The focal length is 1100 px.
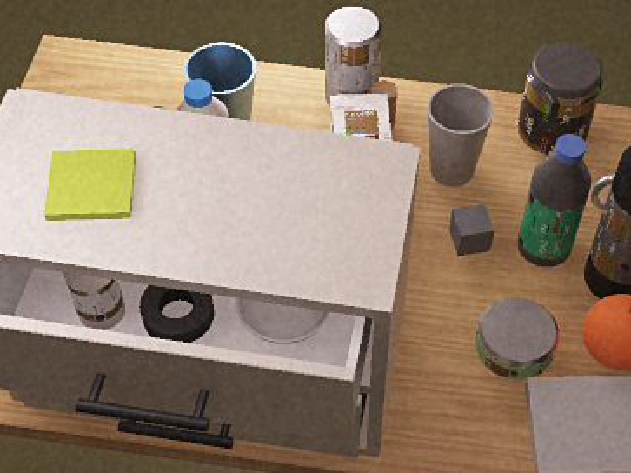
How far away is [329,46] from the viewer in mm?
1279

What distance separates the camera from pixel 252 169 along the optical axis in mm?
958

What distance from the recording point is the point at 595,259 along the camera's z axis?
1163 millimetres

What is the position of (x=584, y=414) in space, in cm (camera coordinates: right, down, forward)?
(27.1, 17.9, 108.4)

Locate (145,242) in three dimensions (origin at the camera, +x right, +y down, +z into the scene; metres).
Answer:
(-0.139, 0.005, 0.912)

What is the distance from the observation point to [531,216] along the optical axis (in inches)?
46.09

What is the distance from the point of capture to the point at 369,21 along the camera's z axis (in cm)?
127.8

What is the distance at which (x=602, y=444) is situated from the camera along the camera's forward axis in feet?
3.490

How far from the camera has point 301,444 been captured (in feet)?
3.484

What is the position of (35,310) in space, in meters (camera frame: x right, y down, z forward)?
(-0.255, 0.068, 1.021)

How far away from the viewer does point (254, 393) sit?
896 millimetres

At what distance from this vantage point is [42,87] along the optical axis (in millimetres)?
1388
